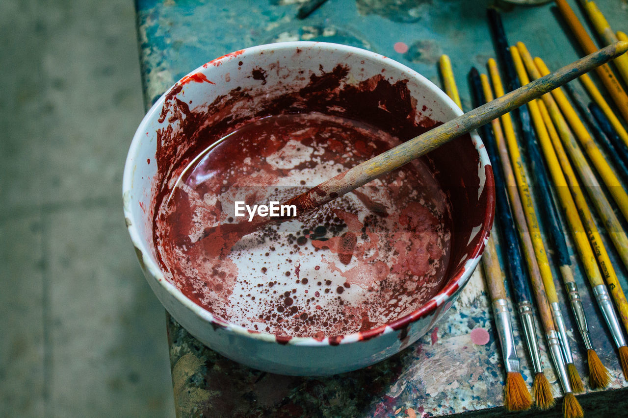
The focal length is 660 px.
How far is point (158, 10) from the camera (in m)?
0.404
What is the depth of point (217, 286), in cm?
31.1
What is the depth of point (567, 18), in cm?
41.2
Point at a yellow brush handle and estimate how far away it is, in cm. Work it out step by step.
Pixel: (524, 233)
Edge pixels: (491, 58), (546, 331)
Apparent size = sqrt((546 - 491)**2 + (331 - 58)**2) = 278 px
Physical size ~ 13.8 cm
Depth = focal length * physical size / apparent size = 660 * 13.8 / 278 = 32.8 cm
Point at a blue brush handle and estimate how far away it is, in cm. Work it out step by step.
Pixel: (531, 146)
Edge pixels: (491, 9), (565, 265)
Apparent size = sqrt((565 - 491)**2 + (265 - 9)**2) = 266 px
Physical size ~ 14.6 cm
Depth = focal length * physical size / apparent size = 660 * 14.6 / 266 = 36.2 cm
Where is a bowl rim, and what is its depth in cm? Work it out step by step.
Pixel: (311, 342)
Edge pixels: (122, 196), (491, 221)
Apparent size = sqrt((491 - 122)**2 + (221 - 196)**2) = 370 px
Physical size ~ 14.8 cm
Depth = focal length * physical size / apparent size = 660 * 14.8 / 370 = 26.4 cm
